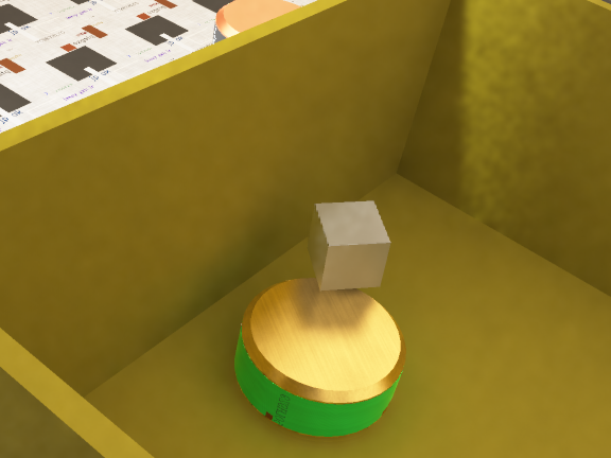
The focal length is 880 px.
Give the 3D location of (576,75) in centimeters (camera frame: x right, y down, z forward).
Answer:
(15.7, -8.9, 51.5)

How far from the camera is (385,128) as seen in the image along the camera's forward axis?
566mm

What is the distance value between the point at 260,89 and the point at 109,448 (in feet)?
0.766

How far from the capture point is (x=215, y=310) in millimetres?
489

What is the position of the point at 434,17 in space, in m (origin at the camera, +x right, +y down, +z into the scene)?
(0.078, -0.129, 0.536)

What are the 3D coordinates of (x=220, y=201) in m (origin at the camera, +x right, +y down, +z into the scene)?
(-0.043, -0.013, 0.437)

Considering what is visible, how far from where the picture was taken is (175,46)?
2.403 meters

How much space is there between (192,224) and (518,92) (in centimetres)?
23.3

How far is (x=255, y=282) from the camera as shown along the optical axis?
0.512m

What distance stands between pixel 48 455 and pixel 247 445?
0.202 meters

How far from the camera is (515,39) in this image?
0.528 metres

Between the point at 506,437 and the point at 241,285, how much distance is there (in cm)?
16.7

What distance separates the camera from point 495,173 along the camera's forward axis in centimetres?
57.6

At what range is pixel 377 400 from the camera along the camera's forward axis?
1.400 feet

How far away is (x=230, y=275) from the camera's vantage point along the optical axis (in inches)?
19.33

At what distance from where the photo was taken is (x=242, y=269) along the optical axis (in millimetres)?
500
